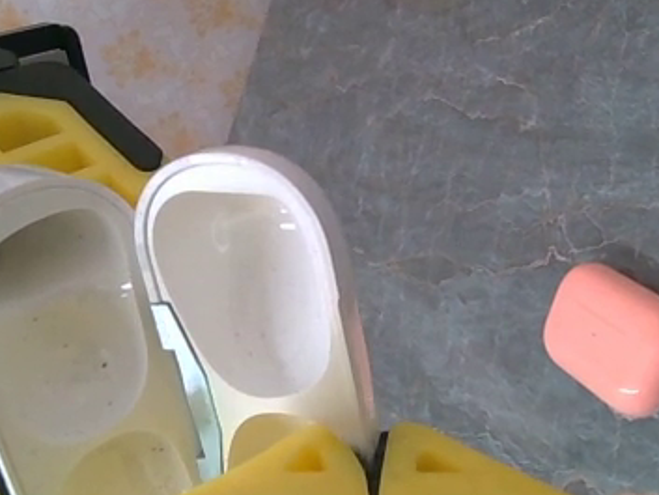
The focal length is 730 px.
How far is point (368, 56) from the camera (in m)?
0.51
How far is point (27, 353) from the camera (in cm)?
8.3
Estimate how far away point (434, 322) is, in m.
0.39
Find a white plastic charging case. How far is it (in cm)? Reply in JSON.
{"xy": [60, 296], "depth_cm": 8.5}
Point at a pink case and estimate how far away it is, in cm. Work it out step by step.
Position in the image: (616, 335)
Opposite edges: (588, 389), (645, 288)
Apparent span = √((645 - 588)² + (389 - 288)²) = 116 px
Real span ≈ 4.3 cm
Distance from the camera = focal length · real span / apparent span = 730 · 4.3 / 116 = 27.1 cm
